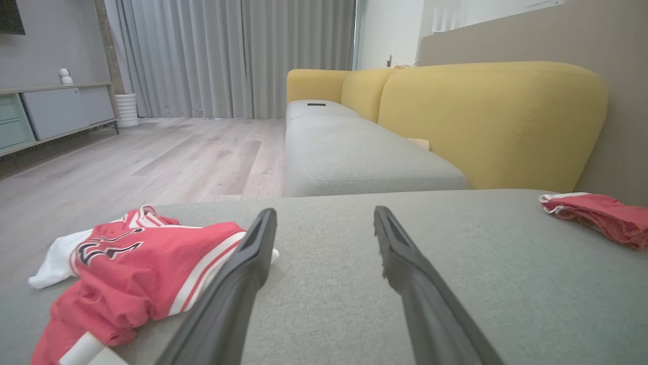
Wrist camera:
From where the picture was taken, the spot at pixel column 488, row 233 is about 38.4 cm away.
From where the picture was taken, the spot at pixel column 539, row 216 is about 44.9 cm away.
From where the picture was taken, the spot at pixel column 110, row 24 is about 282.4 cm away.
From where the picture was taken, the spot at pixel column 370, row 292 is about 27.4 cm away.
From where the picture was taken, the spot at pixel column 589, row 188 is about 74.4 cm away.
From where the picture was taken, the spot at pixel column 178, row 263 is about 23.9 cm away.
The segment joining the spot at pixel column 589, row 188 and the spot at pixel column 178, row 263 has a length of 111.0 cm.
In the real scene, the spot at pixel column 488, row 233 and the spot at pixel column 376, row 95 are separated by 157.9 cm, point to point.
